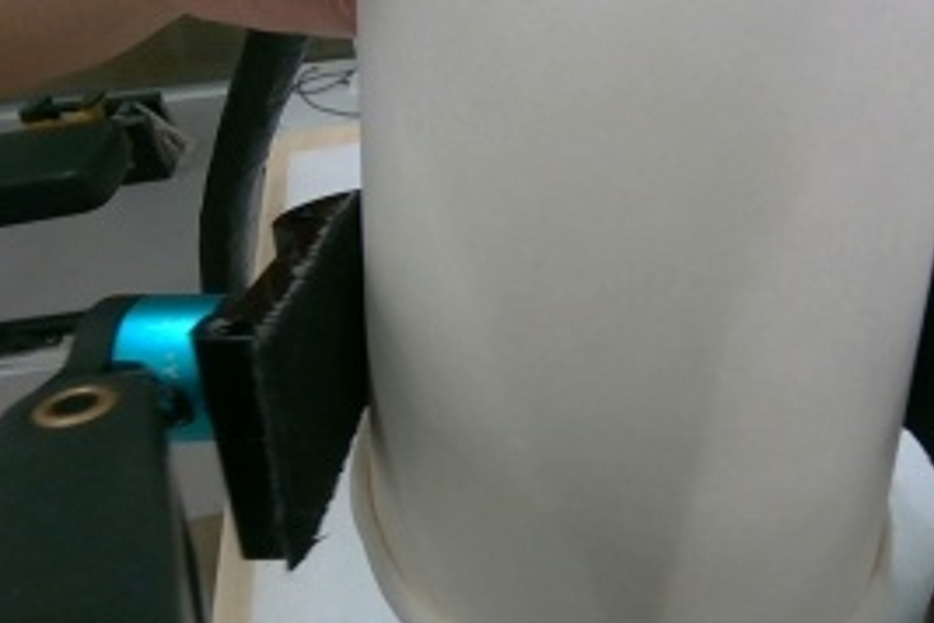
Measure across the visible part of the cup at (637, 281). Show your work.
Real span ≈ 6.1 cm
Endpoints: (370, 280), (929, 284)
Span in pixels = √((929 - 370)² + (284 - 280)²) = 559 px
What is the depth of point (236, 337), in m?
0.07
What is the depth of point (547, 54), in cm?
6.4
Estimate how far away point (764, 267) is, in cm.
6.9
